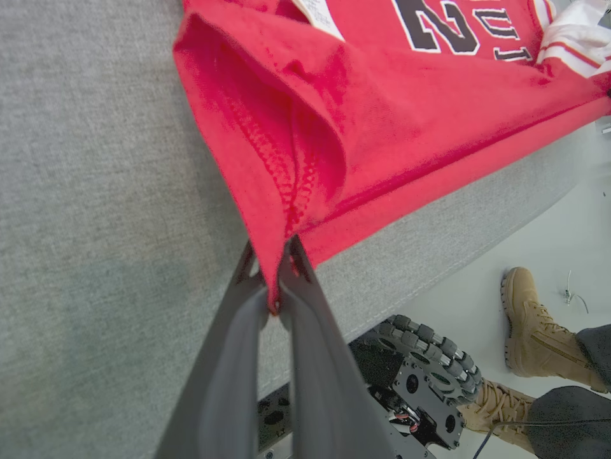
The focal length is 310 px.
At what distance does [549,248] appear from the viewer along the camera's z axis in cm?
110.5

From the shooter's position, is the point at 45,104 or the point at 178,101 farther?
the point at 178,101

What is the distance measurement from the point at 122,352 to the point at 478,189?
0.780 feet

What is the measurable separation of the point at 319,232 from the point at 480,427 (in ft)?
2.518

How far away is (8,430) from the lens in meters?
0.080

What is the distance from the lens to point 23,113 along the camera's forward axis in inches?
3.06

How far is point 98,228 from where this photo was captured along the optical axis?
0.091 meters

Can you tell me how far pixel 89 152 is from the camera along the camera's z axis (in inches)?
3.48

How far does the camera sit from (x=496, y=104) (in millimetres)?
211

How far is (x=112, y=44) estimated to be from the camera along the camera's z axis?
91 mm

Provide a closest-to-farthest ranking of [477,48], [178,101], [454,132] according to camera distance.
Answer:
1. [178,101]
2. [454,132]
3. [477,48]

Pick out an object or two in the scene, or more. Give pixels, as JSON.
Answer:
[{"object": "pale floor", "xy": [576, 211]}, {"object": "studded robot wheel", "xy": [429, 350]}]

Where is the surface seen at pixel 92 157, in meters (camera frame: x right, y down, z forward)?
(-0.067, -0.023, 0.089)

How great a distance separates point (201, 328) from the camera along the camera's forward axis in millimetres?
115

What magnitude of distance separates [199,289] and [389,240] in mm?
109

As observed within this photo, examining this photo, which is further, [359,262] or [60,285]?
[359,262]

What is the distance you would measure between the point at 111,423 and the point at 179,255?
6.1cm

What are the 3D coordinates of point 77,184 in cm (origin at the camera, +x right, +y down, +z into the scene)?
(-7.1, -1.4, 8.7)
